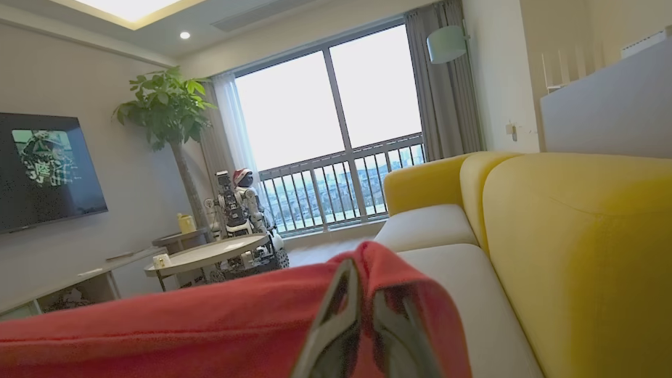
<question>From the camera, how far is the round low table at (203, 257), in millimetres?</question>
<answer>2178 mm.</answer>
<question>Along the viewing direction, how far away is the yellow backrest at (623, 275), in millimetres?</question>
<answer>389 mm.</answer>
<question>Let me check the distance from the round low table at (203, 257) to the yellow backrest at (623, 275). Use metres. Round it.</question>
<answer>2.14 m.</answer>
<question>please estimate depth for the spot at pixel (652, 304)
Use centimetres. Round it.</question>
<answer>37 cm.</answer>
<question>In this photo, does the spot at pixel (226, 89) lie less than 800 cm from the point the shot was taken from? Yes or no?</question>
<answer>Yes.</answer>
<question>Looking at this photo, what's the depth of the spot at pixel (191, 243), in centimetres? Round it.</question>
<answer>308 cm.</answer>
